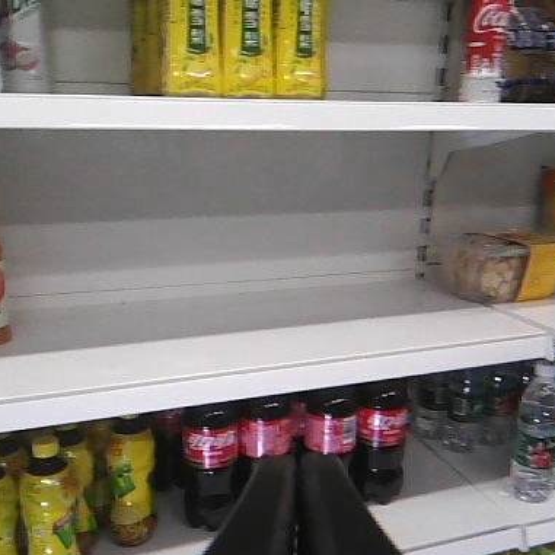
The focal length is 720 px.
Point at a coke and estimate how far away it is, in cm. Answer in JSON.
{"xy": [211, 426], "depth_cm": 97.8}
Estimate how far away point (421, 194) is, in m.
1.22
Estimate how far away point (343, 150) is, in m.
1.15
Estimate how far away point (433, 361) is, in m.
0.91
